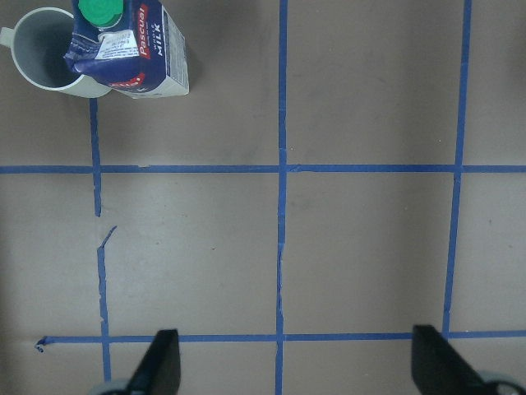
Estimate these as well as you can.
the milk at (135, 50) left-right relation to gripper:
left
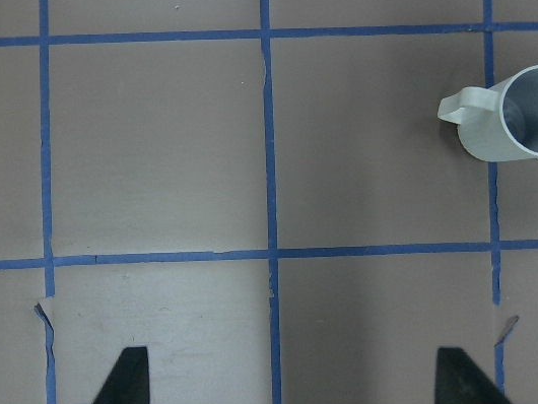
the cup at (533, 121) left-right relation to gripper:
right
